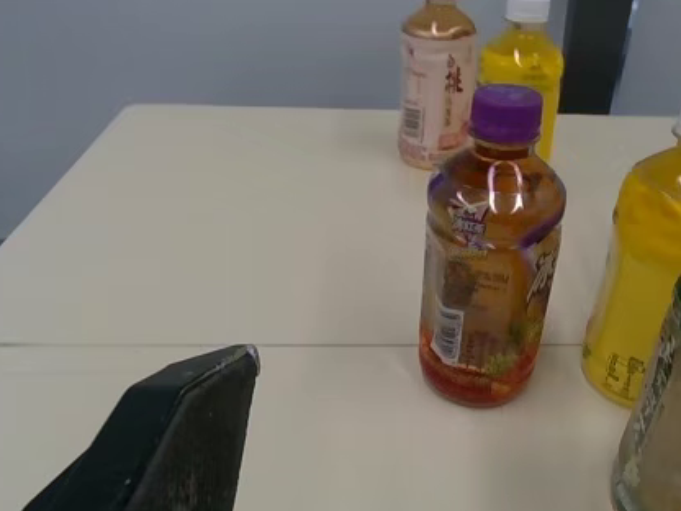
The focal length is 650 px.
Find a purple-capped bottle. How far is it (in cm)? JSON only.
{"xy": [496, 197], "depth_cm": 26.4}
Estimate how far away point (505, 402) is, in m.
0.332
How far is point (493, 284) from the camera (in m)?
0.279
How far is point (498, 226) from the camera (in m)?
0.265
